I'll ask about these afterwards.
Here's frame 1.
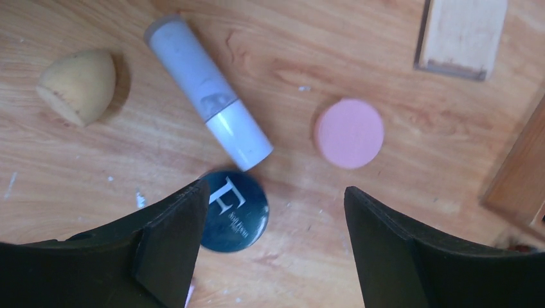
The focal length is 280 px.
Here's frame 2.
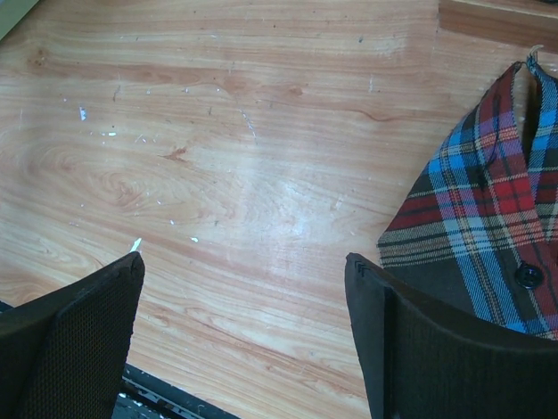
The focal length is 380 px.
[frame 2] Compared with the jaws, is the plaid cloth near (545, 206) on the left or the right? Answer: right
